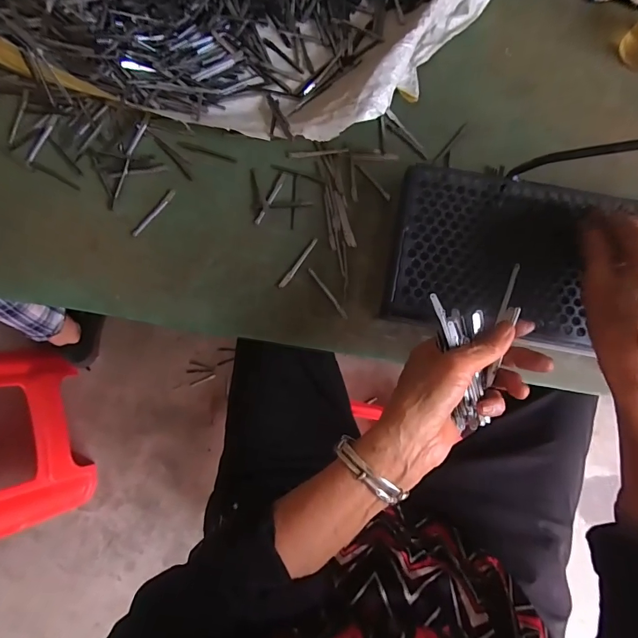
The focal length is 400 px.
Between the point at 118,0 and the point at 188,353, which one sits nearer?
the point at 118,0

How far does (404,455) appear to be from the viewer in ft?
0.90

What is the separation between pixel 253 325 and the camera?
43.0 cm

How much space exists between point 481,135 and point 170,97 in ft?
1.17

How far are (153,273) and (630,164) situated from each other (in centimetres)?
54.7

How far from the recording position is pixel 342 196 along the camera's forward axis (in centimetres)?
45.0

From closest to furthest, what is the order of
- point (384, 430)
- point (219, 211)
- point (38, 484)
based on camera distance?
point (384, 430), point (219, 211), point (38, 484)

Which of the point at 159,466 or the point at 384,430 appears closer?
the point at 384,430

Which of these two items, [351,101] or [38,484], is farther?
[38,484]

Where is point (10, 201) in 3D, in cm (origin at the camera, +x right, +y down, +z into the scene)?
(-35.3, -13.4, 45.9)

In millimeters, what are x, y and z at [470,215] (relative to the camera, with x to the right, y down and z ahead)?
(143, -98, 379)

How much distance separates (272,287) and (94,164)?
10.03 inches

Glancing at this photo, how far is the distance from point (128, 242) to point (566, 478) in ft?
1.89

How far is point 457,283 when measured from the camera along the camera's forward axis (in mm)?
364

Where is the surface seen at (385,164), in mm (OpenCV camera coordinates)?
(77, -177, 459)

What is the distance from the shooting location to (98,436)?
3.323ft

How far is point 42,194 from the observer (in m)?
0.46

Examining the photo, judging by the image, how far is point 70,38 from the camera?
42.5 centimetres

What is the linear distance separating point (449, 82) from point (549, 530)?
20.15 inches

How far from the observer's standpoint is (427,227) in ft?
1.23

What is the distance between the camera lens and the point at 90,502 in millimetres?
996

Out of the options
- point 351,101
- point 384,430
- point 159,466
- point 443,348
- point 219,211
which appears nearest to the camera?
point 384,430

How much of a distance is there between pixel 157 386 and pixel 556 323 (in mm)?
914
